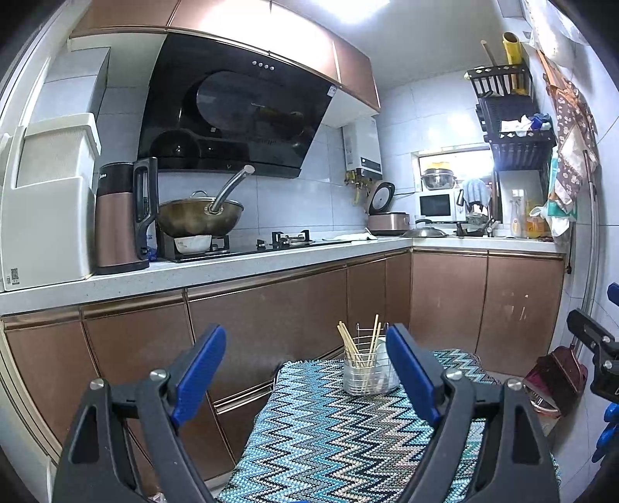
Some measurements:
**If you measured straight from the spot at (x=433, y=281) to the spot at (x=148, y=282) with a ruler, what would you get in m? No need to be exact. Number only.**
1.27

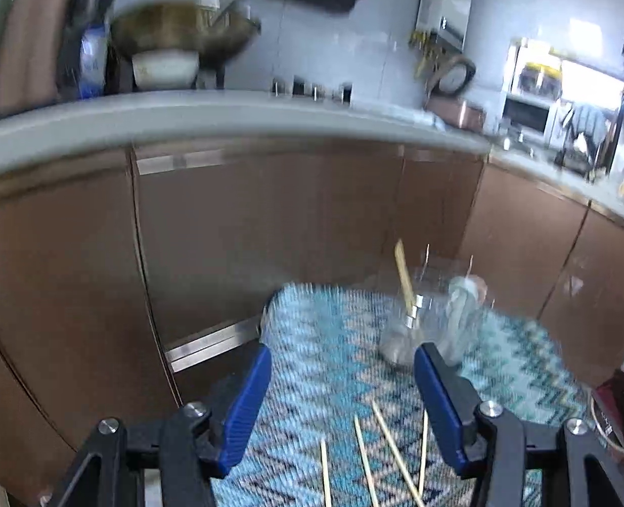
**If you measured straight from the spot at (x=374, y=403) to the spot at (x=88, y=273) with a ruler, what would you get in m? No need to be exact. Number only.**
0.41

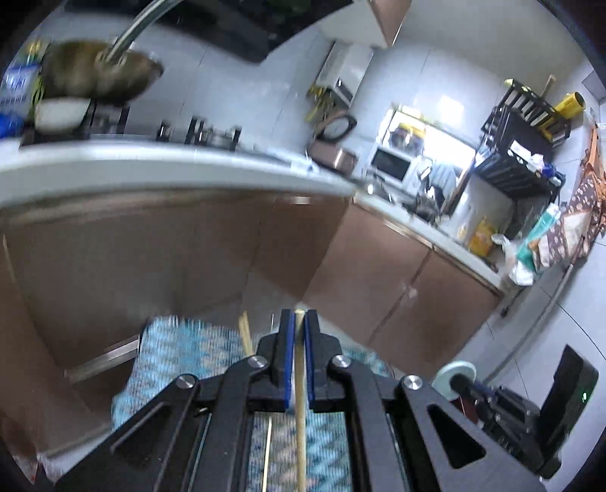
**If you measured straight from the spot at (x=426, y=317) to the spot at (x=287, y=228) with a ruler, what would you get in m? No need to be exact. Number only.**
0.81

